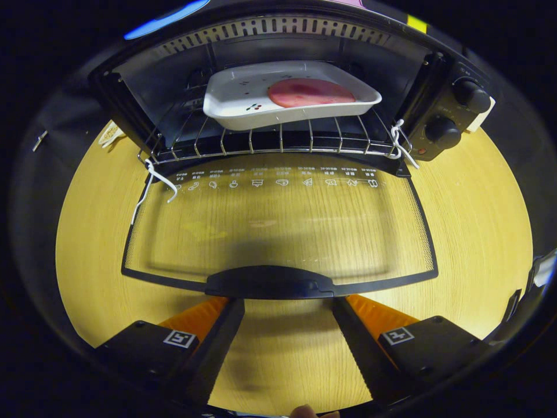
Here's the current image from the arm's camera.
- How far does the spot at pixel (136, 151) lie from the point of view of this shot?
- ~23.9 cm
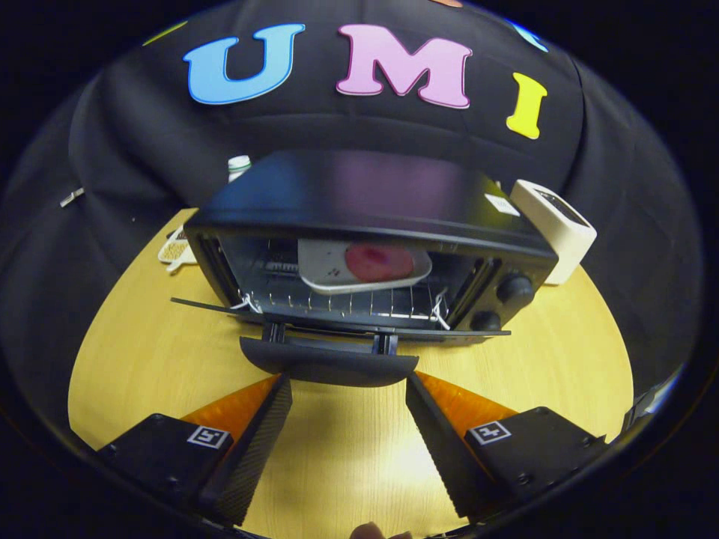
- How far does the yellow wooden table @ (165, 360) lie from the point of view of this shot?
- ~23.0 cm
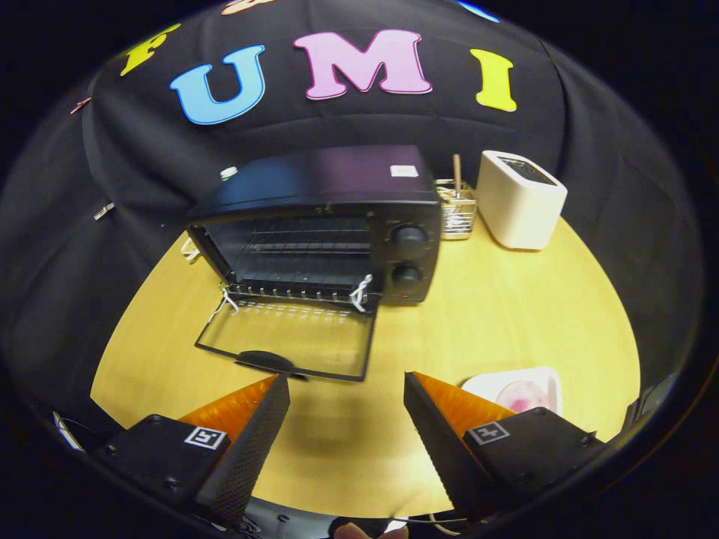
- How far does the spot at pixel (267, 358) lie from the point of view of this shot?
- ~27.4 cm
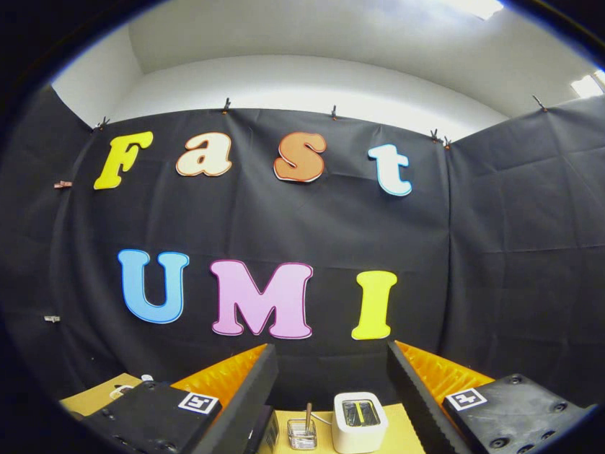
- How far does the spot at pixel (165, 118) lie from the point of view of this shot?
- ~91.3 cm
